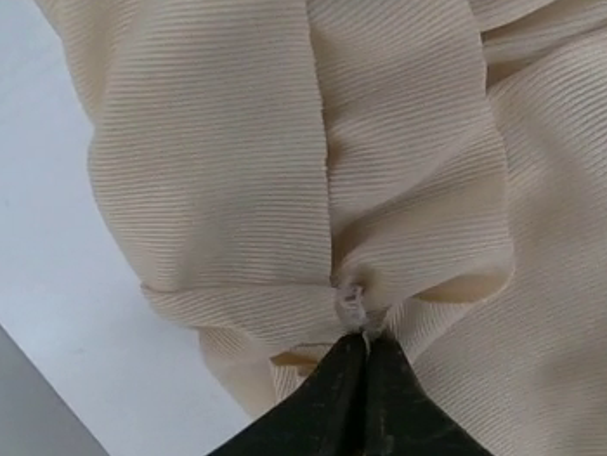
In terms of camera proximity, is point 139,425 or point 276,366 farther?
point 139,425

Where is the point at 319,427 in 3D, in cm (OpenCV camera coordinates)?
(0.2, 2.7, 9.1)

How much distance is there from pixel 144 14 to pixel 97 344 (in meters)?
0.106

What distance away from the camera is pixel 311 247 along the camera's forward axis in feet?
0.473

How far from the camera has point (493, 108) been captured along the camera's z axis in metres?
0.129

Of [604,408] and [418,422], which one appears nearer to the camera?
[418,422]

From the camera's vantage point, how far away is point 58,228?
0.624 feet

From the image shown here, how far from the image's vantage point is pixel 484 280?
5.52 inches

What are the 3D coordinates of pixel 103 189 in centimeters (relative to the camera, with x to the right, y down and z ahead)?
(-4.4, -0.8, 15.8)

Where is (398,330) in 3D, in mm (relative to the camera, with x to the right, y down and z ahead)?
(21, 23, 148)

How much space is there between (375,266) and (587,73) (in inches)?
2.20

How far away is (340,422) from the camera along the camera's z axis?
9.3 centimetres

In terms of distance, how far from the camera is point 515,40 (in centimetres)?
12.2

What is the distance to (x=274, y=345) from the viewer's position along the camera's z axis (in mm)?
158

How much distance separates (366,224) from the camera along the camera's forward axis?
0.467 feet

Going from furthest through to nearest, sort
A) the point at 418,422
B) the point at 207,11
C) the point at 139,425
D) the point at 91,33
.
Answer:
the point at 139,425 > the point at 91,33 > the point at 207,11 > the point at 418,422

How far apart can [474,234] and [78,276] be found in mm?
115

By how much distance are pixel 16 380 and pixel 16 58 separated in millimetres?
120

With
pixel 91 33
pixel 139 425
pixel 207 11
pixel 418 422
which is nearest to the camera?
pixel 418 422

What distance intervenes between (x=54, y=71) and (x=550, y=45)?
111 millimetres

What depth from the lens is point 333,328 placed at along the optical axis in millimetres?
149

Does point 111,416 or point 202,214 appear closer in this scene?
point 202,214

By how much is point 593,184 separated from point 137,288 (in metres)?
0.122
